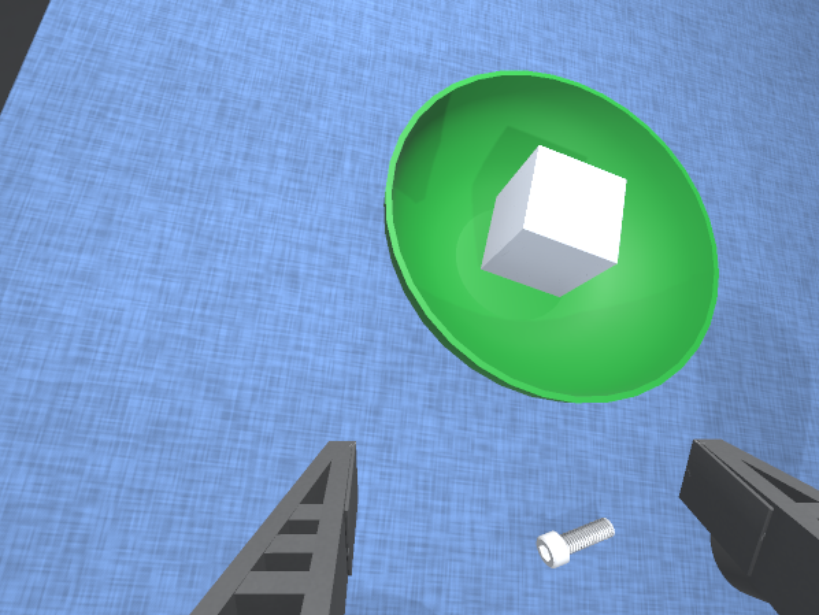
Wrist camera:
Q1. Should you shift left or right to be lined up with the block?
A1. right

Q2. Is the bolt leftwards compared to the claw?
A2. no

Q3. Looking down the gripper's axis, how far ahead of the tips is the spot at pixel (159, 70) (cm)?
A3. 22.1

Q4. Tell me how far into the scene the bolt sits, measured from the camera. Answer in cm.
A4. 23.1

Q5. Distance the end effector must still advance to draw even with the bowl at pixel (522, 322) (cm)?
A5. 17.4

